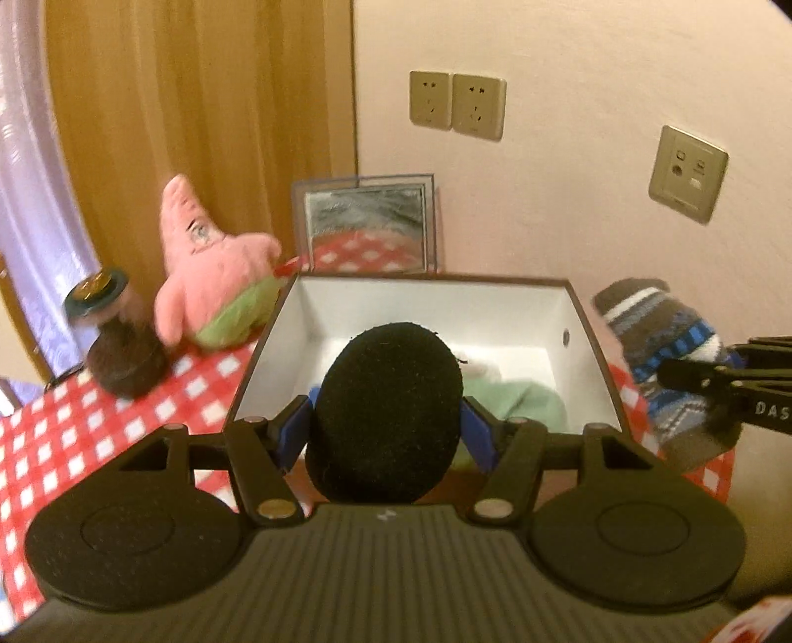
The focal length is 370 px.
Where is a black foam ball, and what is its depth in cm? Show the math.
Position in the image: (389, 396)
Edges: (313, 407), (459, 418)
Apparent size = sqrt((459 - 313)**2 + (418 - 407)**2) = 146 px
Real size ~ 5.8 cm
Depth = focal length * real size / apparent size = 370 * 5.8 / 146 = 14.7 cm
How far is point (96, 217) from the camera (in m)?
0.388
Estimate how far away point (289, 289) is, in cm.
42.4
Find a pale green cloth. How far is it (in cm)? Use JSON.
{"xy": [525, 401], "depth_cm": 33.9}
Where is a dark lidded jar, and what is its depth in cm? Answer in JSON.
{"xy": [119, 346], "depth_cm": 40.0}
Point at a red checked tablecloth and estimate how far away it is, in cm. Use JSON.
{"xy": [99, 436], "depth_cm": 36.9}
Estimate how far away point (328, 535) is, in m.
0.053
